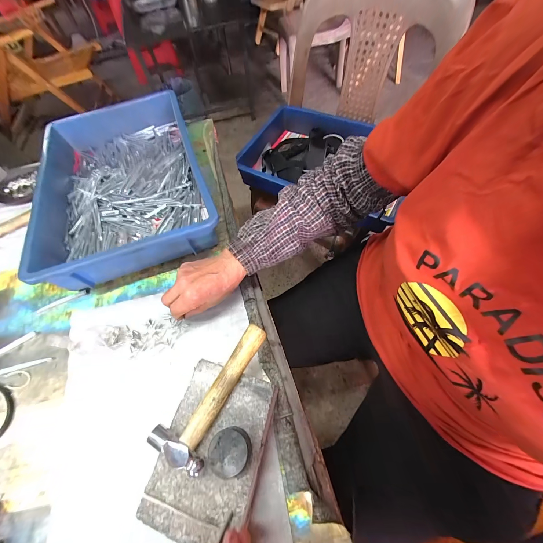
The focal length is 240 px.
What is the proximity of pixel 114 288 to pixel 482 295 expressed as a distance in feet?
1.621

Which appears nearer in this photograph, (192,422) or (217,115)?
(192,422)

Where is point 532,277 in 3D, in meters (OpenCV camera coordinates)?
(0.186, 0.005, 0.170)

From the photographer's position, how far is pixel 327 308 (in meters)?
0.448

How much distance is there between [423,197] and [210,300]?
0.267 meters

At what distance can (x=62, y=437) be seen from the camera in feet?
1.027

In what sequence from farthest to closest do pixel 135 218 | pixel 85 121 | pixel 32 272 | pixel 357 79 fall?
pixel 357 79 → pixel 85 121 → pixel 135 218 → pixel 32 272

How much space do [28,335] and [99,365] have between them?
133 millimetres

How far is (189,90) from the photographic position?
1592 mm

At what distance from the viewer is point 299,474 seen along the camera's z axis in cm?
26.9

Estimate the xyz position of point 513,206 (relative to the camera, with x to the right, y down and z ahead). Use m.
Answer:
(0.172, -0.046, 0.171)

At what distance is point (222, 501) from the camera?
0.732 ft

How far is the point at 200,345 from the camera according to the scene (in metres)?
0.356

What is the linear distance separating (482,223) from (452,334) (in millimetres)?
97

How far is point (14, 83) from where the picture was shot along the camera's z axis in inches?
55.63

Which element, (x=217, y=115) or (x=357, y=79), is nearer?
(x=357, y=79)

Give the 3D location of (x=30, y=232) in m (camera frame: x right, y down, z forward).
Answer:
(-0.384, -0.063, 0.382)

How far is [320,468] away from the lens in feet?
0.953

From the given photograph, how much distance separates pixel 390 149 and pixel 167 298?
0.324 metres

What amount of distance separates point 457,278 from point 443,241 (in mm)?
35

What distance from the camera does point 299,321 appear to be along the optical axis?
448 mm

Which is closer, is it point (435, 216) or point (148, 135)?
point (435, 216)

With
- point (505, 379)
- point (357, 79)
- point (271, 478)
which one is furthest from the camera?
point (357, 79)
